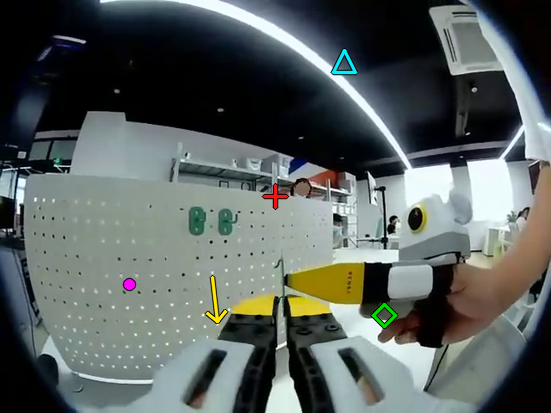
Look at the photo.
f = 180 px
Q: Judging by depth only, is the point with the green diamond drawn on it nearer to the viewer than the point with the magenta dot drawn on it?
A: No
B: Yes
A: B
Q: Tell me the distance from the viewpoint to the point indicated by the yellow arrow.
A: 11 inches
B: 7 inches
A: A
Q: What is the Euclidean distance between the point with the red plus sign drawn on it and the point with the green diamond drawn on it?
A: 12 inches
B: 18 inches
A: A
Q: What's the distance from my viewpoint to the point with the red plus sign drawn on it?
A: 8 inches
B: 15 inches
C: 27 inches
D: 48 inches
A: B
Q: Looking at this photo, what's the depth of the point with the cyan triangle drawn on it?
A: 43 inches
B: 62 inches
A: B
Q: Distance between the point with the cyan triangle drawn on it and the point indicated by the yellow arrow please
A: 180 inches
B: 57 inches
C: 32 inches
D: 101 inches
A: D
